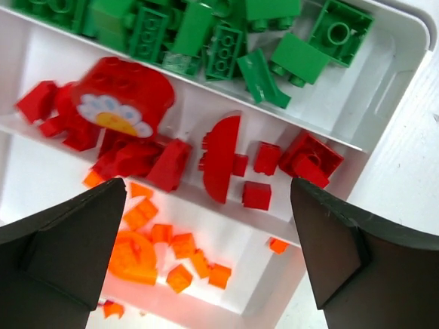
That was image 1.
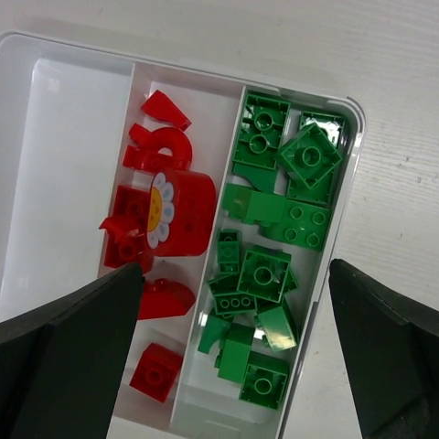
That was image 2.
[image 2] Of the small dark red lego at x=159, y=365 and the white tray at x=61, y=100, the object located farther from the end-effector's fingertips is the white tray.
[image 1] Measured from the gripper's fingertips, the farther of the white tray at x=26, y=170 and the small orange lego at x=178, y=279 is the white tray.
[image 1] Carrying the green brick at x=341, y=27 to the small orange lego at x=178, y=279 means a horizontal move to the left in the frame.
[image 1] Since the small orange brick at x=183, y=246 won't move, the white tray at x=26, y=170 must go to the right in the image to meet it.
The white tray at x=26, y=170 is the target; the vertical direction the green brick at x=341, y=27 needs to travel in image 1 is down.
